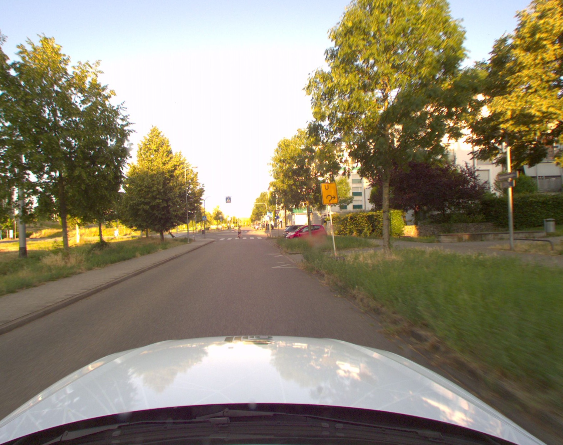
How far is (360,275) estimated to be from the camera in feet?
21.1

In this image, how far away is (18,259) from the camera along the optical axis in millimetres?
13368

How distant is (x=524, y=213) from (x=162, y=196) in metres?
28.5

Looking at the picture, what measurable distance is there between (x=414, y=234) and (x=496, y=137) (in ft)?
34.4

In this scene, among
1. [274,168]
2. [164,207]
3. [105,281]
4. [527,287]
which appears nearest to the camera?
[527,287]

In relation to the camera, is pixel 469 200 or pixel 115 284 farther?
pixel 469 200

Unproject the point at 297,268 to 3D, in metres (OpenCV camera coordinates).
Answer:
(0.50, 1.59, 10.38)

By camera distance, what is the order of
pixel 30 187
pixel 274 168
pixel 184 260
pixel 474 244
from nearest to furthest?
pixel 30 187, pixel 184 260, pixel 474 244, pixel 274 168

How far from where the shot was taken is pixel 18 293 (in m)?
6.18

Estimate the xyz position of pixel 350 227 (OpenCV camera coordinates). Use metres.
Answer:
(6.23, 0.45, 28.53)

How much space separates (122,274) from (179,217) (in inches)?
732

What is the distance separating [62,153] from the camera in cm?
879

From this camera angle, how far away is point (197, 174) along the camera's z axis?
29088mm

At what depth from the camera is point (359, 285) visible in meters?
5.58

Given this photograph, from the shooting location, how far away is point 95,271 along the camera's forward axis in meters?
9.58

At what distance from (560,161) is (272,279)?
36.8ft

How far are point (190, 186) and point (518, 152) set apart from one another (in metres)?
25.0

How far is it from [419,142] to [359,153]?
160 cm

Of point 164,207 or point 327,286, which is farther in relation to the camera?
point 164,207

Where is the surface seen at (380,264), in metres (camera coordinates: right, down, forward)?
(2.33, 1.00, 7.46)

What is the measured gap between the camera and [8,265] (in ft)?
37.9

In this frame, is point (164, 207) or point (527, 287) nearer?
point (527, 287)

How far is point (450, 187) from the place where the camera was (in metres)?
24.6
